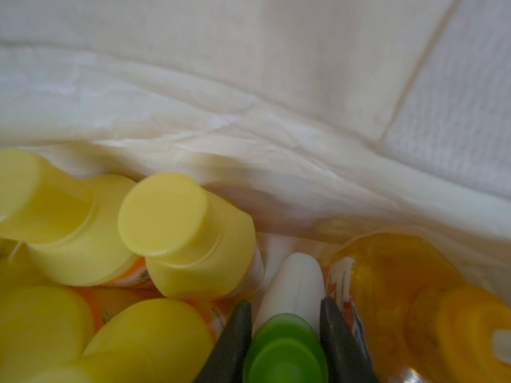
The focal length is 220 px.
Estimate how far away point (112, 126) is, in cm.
8.1
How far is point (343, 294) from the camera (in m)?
0.127
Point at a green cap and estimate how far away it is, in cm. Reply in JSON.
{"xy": [285, 357], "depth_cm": 6.2}
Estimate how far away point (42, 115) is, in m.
0.073
